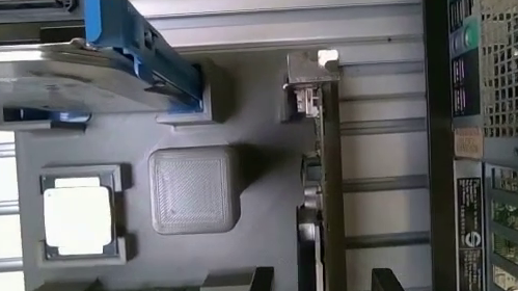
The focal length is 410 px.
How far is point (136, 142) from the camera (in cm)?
27.3
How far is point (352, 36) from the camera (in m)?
0.278
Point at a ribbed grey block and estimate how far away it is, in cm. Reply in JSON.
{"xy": [194, 187], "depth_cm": 13.5}
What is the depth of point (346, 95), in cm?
28.0
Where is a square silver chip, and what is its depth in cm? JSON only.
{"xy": [79, 215], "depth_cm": 26.1}
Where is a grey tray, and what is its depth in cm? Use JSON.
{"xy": [263, 160], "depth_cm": 27.3}
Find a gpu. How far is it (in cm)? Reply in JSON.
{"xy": [322, 196], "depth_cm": 19.9}
